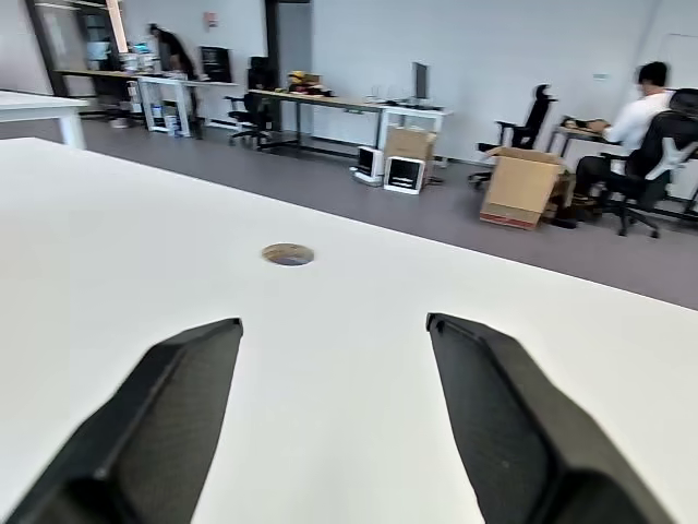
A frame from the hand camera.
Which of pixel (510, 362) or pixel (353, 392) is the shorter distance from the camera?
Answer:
Pixel (510, 362)
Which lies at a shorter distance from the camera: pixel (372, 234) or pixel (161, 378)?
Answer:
Pixel (161, 378)
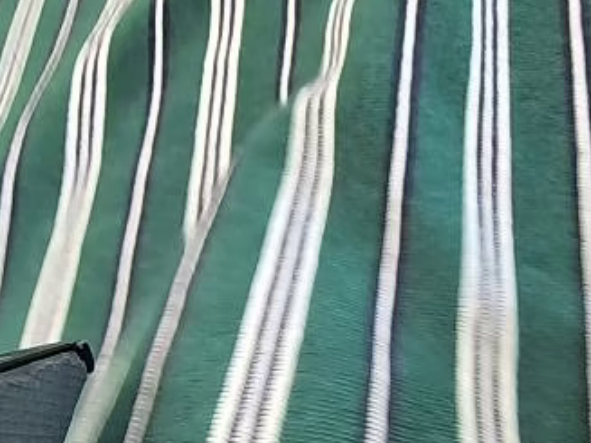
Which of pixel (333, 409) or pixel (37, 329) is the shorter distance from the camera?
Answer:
Pixel (333, 409)
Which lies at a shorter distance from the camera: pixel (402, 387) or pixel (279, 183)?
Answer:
Pixel (402, 387)
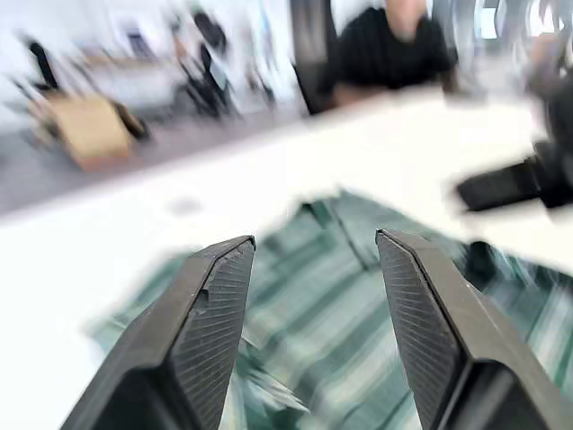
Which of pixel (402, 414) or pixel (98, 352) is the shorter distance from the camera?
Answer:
Pixel (402, 414)
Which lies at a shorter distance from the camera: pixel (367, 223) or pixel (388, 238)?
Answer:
Pixel (388, 238)
